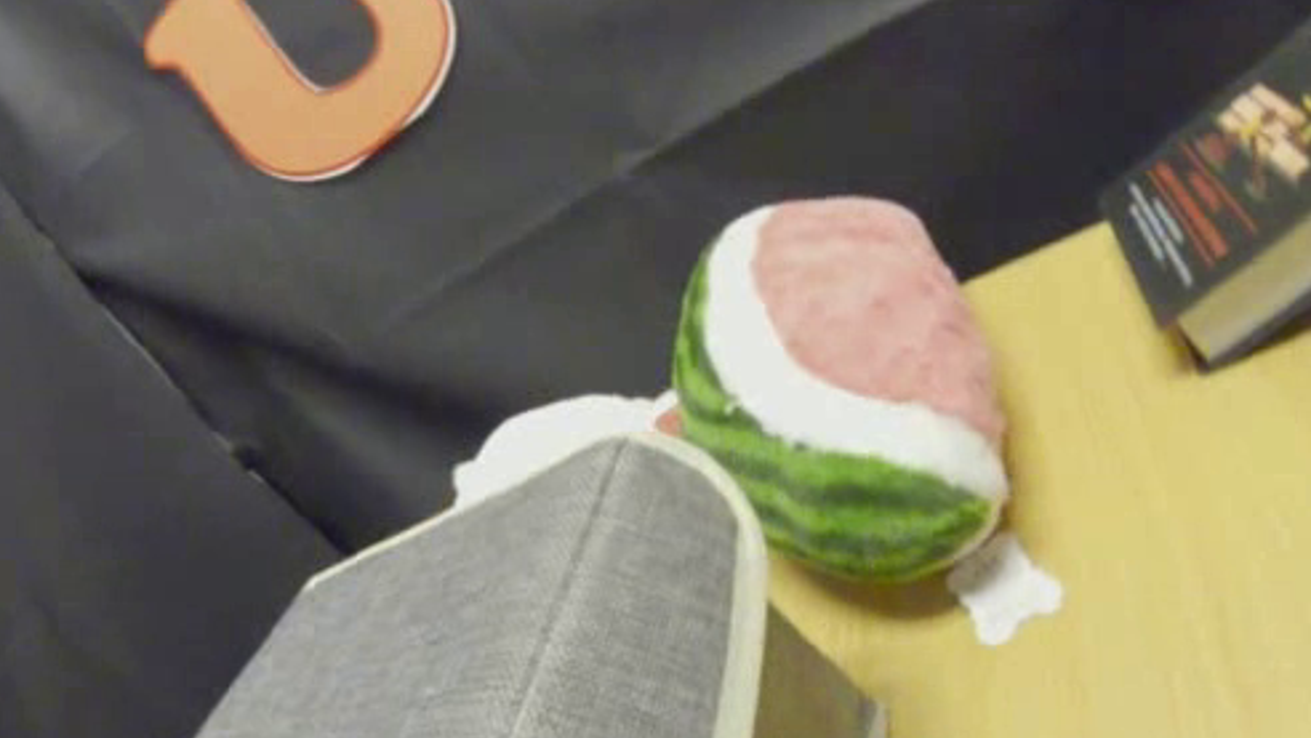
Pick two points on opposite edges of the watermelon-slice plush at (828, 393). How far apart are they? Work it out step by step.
Physical span ≈ 13.8 cm
Endpoints: (683, 422), (989, 363)
Apparent span = √((989 − 683)² + (422 − 363)²) = 312 px
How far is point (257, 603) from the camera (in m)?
0.925
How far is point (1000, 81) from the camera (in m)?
0.568
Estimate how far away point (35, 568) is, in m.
0.764
